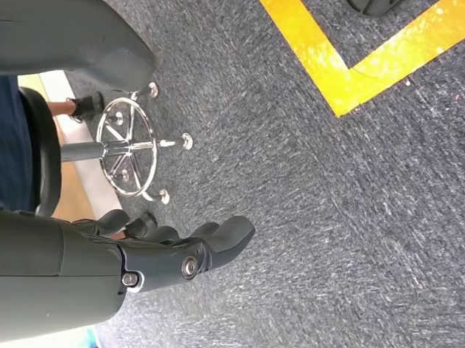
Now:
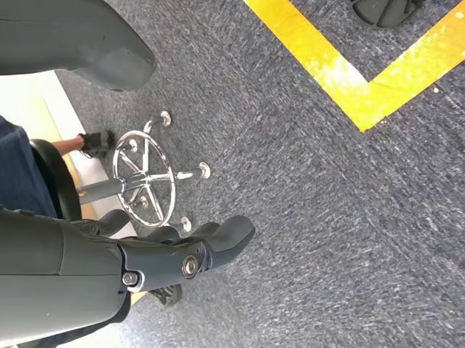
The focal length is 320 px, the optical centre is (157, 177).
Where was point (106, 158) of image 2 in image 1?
[93, 121]
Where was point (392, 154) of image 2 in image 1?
[362, 140]
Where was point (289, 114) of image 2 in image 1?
[272, 93]
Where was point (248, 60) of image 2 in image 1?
[238, 35]
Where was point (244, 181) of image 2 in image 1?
[224, 155]
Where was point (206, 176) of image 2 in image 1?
[188, 147]
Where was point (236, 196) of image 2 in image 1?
[215, 169]
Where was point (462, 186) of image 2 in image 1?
[417, 176]
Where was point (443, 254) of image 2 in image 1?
[393, 236]
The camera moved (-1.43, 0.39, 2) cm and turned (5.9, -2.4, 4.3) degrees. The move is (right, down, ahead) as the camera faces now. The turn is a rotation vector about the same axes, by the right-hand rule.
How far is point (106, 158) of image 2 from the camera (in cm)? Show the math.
In image 1: (93, 121)
Lens distortion: small
Corrected for the turn = (93, 121) rotated by (-5.9, 2.4, -4.3) degrees = (105, 159)
Parallax in x = 105 − 106 = -1 px, too small to triangulate
Depth ≈ 153.8 cm
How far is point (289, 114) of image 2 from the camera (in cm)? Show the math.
In image 1: (272, 93)
Lens distortion: small
Corrected for the turn = (272, 93) rotated by (-5.9, 2.4, -4.3) degrees = (279, 118)
Parallax in x = 279 − 289 = -10 px
Pixels from centre = 279 − 157 = 122 px
Depth = (focal length × move right − pixels from centre × move ahead) / parallax = (320 × (-1.43) − 122 × 2) / (-10) = (-457.6 − 244) / (-10) = -701.6 / (-10) = 70.2 cm
